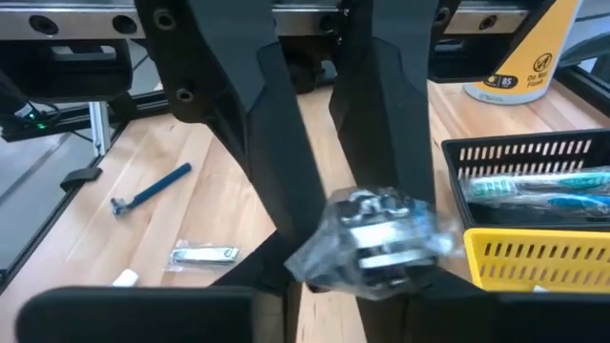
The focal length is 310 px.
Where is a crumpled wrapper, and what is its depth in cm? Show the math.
Position in the image: (410, 229)
Endpoints: (366, 299), (386, 189)
Size in pixels = √((386 − 366)² + (299 − 189)²) = 112 px
Actual size ≈ 2.2 cm
Depth = focal length × actual size ÷ size in pixels = 310 × 2.2 ÷ 112 = 6.1 cm
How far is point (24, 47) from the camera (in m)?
0.097
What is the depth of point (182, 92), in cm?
9.4
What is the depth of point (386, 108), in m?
0.069
